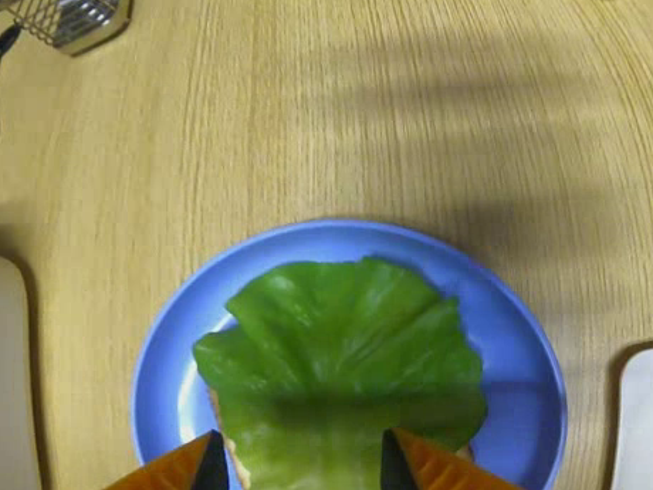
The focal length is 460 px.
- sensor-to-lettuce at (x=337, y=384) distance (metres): 0.192
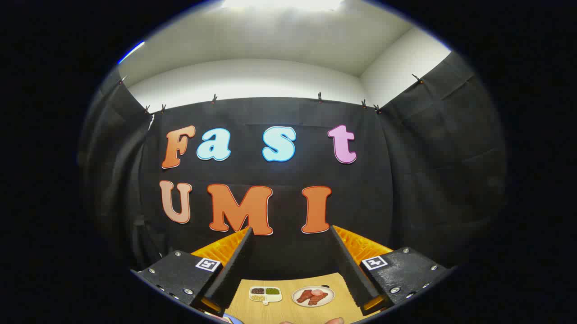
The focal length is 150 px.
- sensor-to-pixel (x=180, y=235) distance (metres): 0.648
